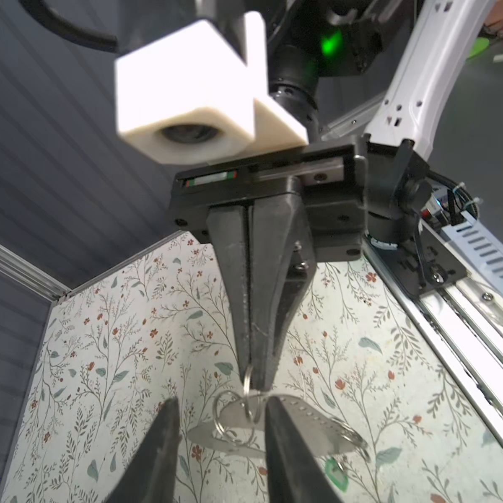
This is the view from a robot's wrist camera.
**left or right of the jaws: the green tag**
I'd say right.

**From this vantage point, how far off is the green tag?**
Roughly 0.302 m.

